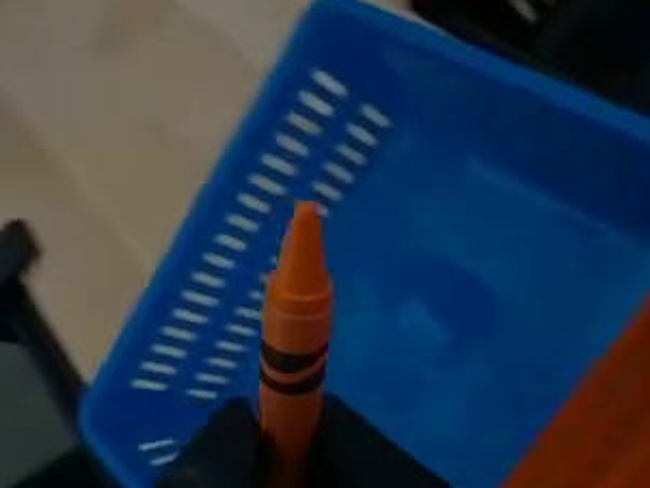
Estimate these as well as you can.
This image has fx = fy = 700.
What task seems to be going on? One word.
Placing
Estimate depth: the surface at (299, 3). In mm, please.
around 274 mm
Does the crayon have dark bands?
Yes, two dark bands.
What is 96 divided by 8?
96 divided by 8 is 12.
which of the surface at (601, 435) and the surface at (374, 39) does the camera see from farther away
the surface at (374, 39)
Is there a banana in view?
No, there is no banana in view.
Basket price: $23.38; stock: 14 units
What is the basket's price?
It is $23.38.
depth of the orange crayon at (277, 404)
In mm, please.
around 86 mm
